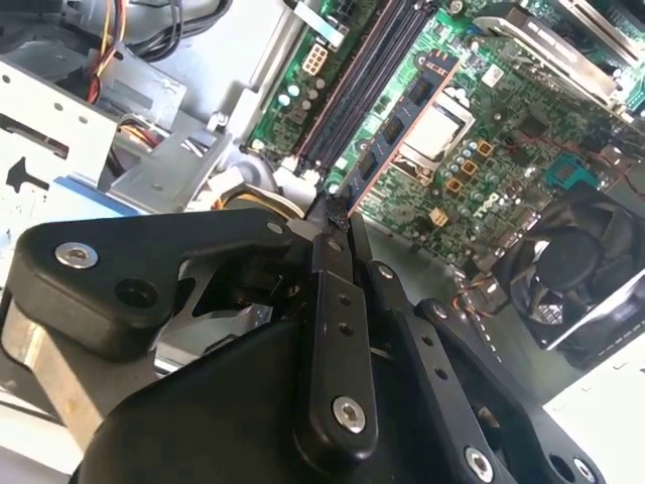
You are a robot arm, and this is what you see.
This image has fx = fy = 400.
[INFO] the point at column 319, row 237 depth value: 0.124 meters.
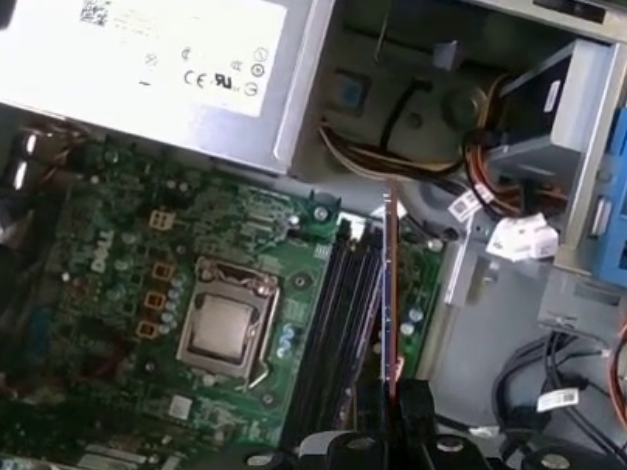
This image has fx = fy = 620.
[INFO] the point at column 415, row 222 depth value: 0.370 meters.
